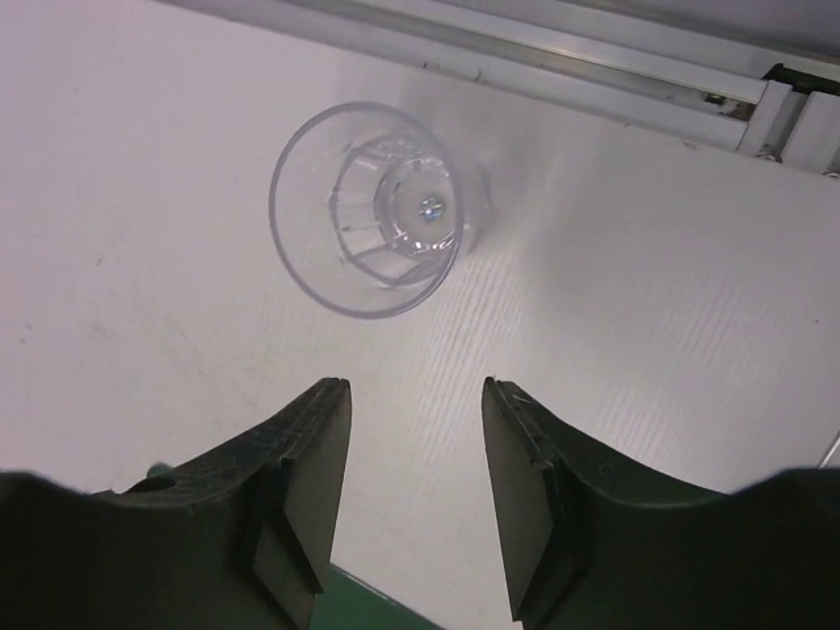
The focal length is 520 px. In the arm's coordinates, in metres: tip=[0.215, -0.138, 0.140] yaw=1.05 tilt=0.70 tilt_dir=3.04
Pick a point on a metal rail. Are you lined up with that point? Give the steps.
Metal rail: at (525, 53)
Going straight down, the gripper lands at: (496, 290)
Gap right in the picture ≈ 0.009 m
Gap up in the picture ≈ 0.121 m
Picture right, in the arm's axes = (cos(yaw), sin(yaw)) = (cos(1.05), sin(1.05)) = (0.498, 0.867)
Picture up, in the arm's axes = (-sin(yaw), cos(yaw)) = (-0.867, 0.498)
Move = gap right * picture right + gap up * picture up = 0.009 * (0.498, 0.867) + 0.121 * (-0.867, 0.498) = (-0.100, 0.068) m
Goal = tip + move = (0.215, -0.138) + (-0.100, 0.068) = (0.115, -0.070) m
Distance to move = sqrt((-0.100)^2 + 0.068^2) = 0.121 m
Lined up (within 0.02 m)? 0.121 >= 0.02, so no
